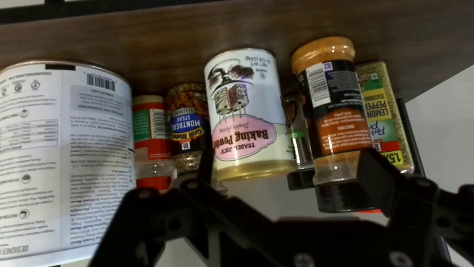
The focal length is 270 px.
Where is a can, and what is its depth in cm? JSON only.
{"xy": [250, 111], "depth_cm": 20.5}
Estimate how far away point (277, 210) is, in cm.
51.5
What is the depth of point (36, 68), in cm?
19.2
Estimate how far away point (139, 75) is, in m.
0.24
